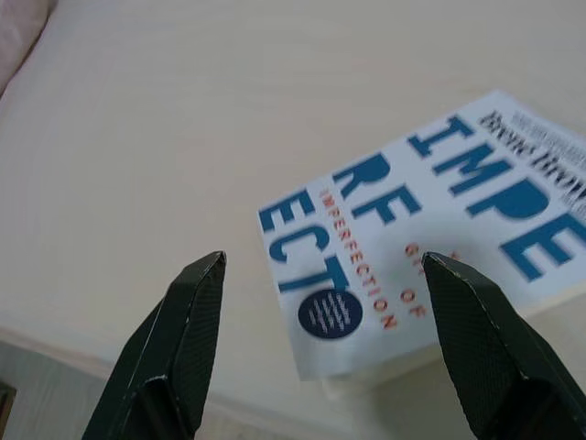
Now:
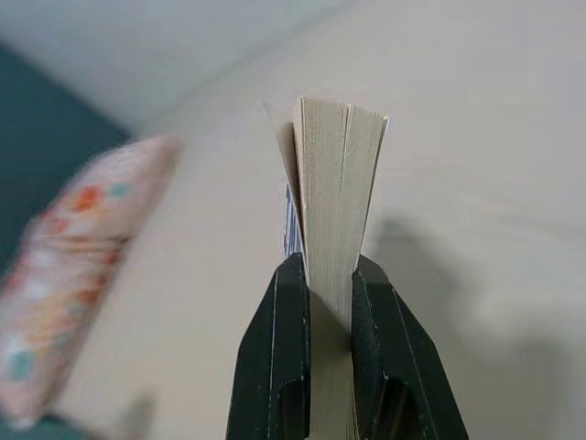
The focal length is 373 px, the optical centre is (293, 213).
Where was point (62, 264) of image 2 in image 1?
out of view
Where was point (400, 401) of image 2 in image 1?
on the gripper
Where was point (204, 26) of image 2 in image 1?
out of view
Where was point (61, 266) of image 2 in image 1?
out of view
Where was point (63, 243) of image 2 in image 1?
out of view
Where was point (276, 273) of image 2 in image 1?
on the gripper
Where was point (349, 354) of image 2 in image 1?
on the gripper
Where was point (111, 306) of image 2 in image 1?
out of view
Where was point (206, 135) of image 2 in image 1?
out of view
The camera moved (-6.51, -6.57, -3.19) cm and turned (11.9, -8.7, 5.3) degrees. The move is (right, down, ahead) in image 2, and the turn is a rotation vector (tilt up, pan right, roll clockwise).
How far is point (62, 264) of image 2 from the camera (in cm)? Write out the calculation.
Same point in image 1: out of view, so can't triangulate
Estimated depth ≈ 76.8 cm
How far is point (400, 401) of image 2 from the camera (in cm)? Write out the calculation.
Same point in image 1: it moves with the camera, so can't triangulate
Estimated depth ≈ 6.7 cm
